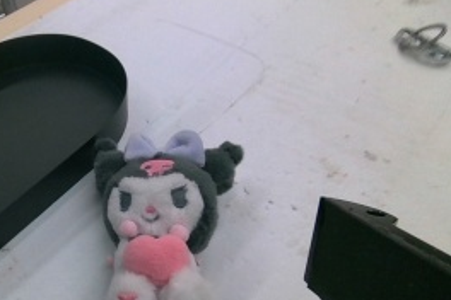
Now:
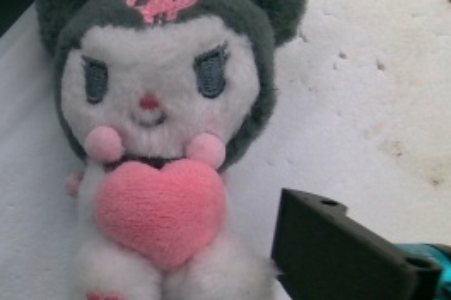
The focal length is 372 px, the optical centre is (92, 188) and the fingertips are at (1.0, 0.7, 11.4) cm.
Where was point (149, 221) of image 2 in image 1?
[149, 256]
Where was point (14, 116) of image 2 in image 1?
[75, 230]
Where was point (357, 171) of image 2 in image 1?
[286, 266]
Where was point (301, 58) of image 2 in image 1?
[246, 203]
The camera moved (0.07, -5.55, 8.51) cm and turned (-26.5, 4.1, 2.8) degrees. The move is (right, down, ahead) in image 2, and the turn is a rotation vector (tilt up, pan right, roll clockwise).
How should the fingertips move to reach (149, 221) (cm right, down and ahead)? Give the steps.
In image 1: (149, 256)
Lens distortion: small
With the camera's turn undone = (149, 256) rotated by (26.5, -4.1, -2.8) degrees = (122, 78)
Disparity in y = 78 - 221 = -143 px
Pixels from centre = 78 - 188 = -110 px
Depth = (focal length * move down - pixels from centre * move ahead) / disparity = (372 * (-5.55) - (-110) * 8.51) / (-143) = (-2064.6 - (-936.1)) / (-143) = -1128.5 / (-143) = 7.9 cm
Right of the camera = (x - centre x) * depth / focal length = (149 - 92) * 7.9 / 372 = 1.2 cm
Down from the camera = (y - centre y) * depth / focal length = (221 - 188) * 7.9 / 372 = 0.7 cm
From the fingertips = (right, down, depth) - fingertips = (1.2, 0.7, 7.9) - (1.0, 0.7, 11.4) = (0.2, 0.0, -3.5) cm
Would the fingertips close on that exact spot? maybe
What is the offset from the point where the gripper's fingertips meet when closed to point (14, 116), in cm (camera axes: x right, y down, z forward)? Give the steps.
In image 1: (75, 230)
Lens distortion: small
With the camera's turn undone = (75, 230) rotated by (26.5, -4.1, -2.8) degrees = (44, 53)
Disparity in y = 53 - 116 = -63 px
Pixels from centre = 53 - 188 = -135 px
Depth = (focal length * move down - pixels from centre * move ahead) / disparity = (372 * (-5.55) - (-135) * 8.51) / (-63) = (-2064.6 - (-1148.85)) / (-63) = -915.75 / (-63) = 14.5 cm
Right of the camera = (x - centre x) * depth / focal length = (14 - 92) * 14.5 / 372 = -3.0 cm
Down from the camera = (y - centre y) * depth / focal length = (116 - 188) * 14.5 / 372 = -2.8 cm
From the fingertips = (right, down, depth) - fingertips = (-3.0, -2.8, 14.5) - (1.0, 0.7, 11.4) = (-4.0, -3.5, 3.1) cm
Would the fingertips close on that exact spot? no
